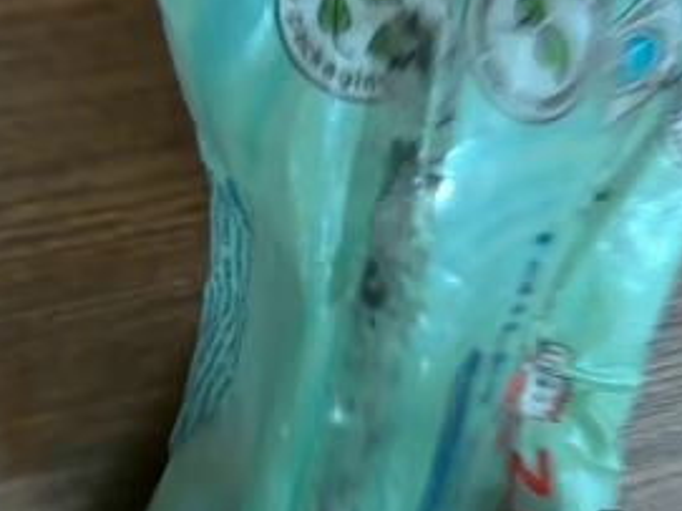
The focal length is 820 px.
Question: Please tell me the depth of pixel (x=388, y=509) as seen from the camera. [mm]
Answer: around 90 millimeters

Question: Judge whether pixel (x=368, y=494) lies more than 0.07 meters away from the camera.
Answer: yes

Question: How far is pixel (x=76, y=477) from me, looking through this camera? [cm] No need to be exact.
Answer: around 11 centimeters

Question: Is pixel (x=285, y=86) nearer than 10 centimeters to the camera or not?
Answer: yes

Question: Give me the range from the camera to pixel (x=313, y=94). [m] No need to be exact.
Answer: around 0.08 meters

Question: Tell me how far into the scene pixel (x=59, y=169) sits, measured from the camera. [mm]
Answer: around 98 millimeters

